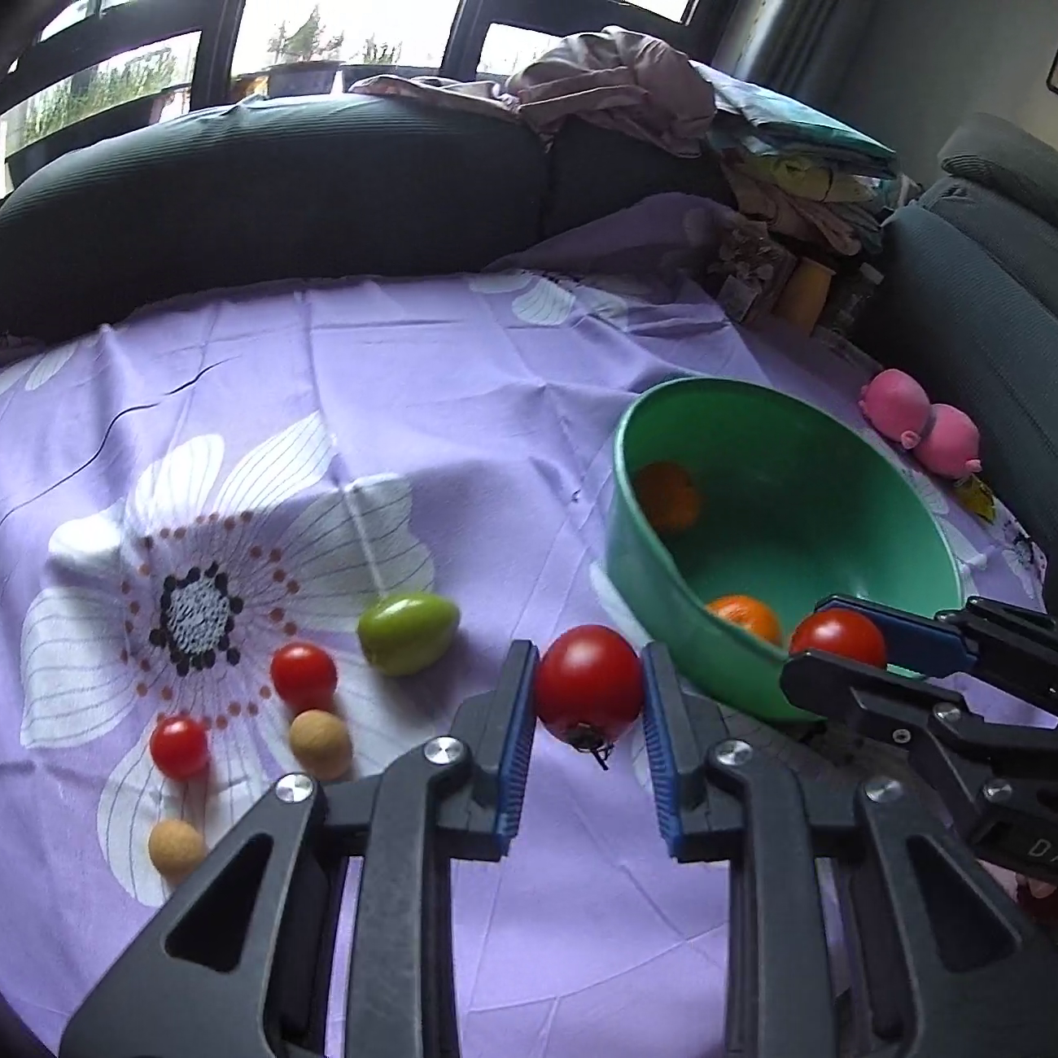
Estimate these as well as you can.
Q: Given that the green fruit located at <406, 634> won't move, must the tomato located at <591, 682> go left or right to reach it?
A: left
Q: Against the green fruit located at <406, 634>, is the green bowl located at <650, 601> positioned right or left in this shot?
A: right
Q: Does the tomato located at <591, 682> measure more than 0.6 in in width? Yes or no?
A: yes
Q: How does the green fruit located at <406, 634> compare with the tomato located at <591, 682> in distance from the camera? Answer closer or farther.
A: farther
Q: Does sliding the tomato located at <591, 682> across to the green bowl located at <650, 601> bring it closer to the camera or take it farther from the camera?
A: farther
